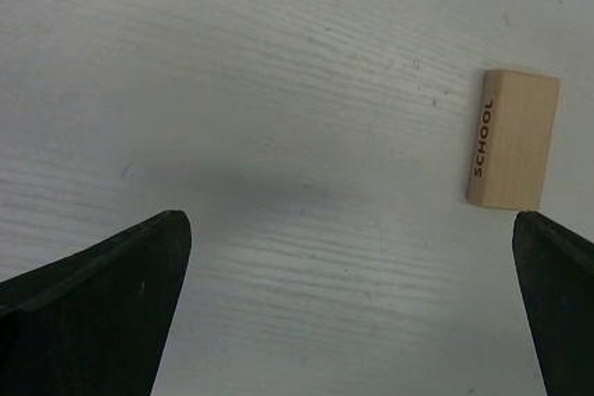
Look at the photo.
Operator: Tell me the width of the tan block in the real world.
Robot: Something like 1.2 in.
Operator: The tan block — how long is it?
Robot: It measures roughly 2.3 in.
